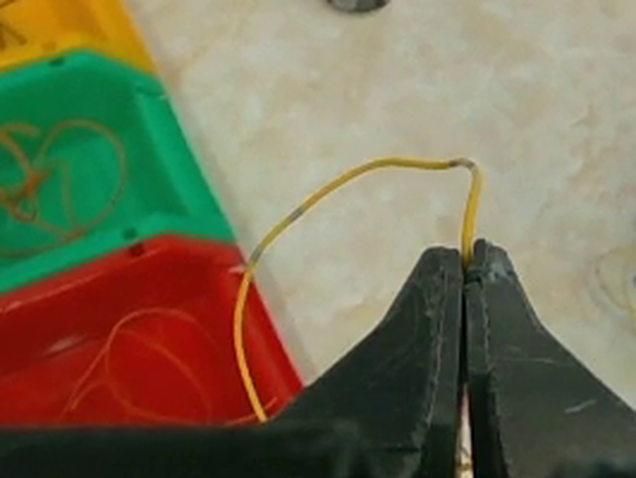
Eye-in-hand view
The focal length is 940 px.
> quick check: the surface at column 211, row 44 or the surface at column 68, row 84 closer to cam?
The surface at column 68, row 84.
> farther from camera: the surface at column 29, row 48 than the surface at column 591, row 63?
No.
> Estimate depth: the surface at column 493, row 409. (Unit: centimetres) No need to be exact.
Around 8 cm.
> I'd like the distance from the camera to the surface at column 89, row 223. (Unit: centimetres) No need to be exact.
Around 57 cm.
> Looking at this photo, what's the depth of the surface at column 223, row 197, in centimetres? No need to be exact.
Around 59 cm.
> Estimate, in the real 3D scene, the distance from the surface at column 68, row 84 to the surface at column 493, row 409. (Unit: centimetres) No need to be exact.
Around 49 cm.
